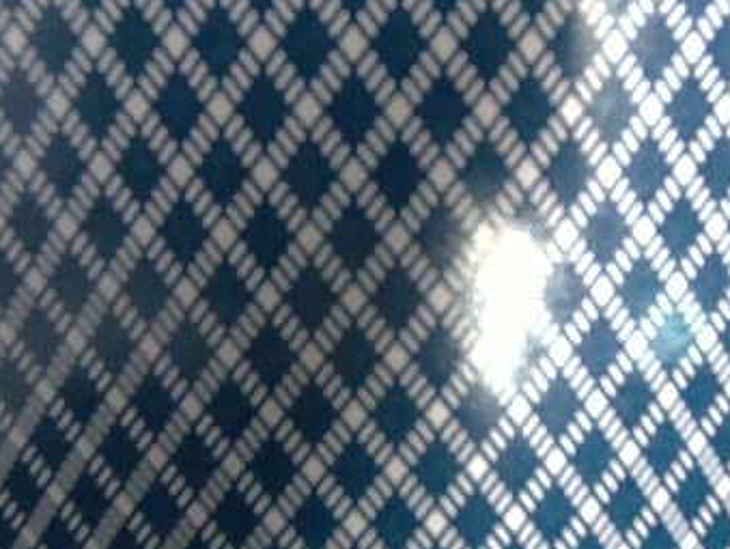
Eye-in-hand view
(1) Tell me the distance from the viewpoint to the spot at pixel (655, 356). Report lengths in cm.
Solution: 4.5 centimeters or so.
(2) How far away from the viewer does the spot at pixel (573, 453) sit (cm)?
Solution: It's 4.7 centimeters away.
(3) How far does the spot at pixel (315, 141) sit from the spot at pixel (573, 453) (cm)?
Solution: About 2.2 centimeters apart.
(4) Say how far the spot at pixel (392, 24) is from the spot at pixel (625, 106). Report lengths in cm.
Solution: Best guess: 1.2 centimeters.
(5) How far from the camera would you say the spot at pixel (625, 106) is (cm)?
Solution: Looks like 4.1 centimeters.
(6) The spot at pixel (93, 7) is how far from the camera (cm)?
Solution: 4.1 centimeters.
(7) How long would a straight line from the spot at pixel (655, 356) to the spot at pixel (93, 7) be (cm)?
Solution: ~3.4 centimeters
